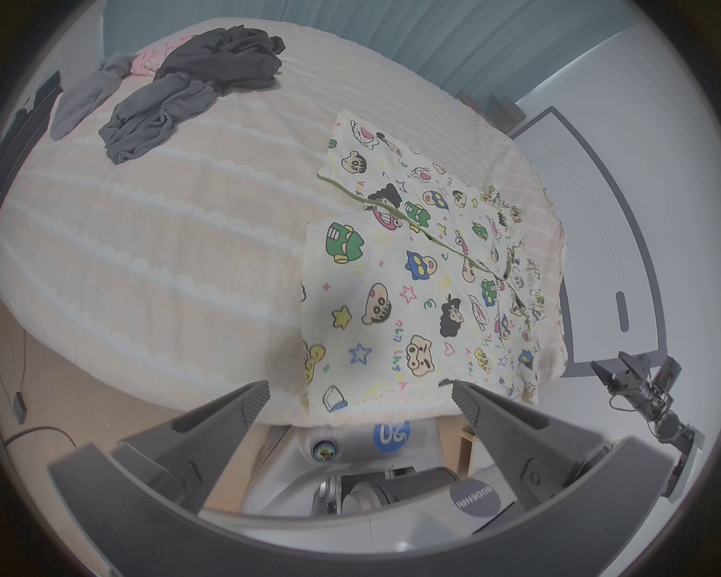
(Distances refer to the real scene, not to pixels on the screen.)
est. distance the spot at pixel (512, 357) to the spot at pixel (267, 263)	45.3 centimetres
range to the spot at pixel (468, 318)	28.1 centimetres
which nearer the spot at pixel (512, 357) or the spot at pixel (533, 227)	The spot at pixel (512, 357)
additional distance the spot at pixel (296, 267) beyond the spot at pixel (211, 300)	4.3 centimetres
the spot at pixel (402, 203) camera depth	26.9 centimetres
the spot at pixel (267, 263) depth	19.0 centimetres
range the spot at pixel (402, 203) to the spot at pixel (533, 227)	53.7 centimetres
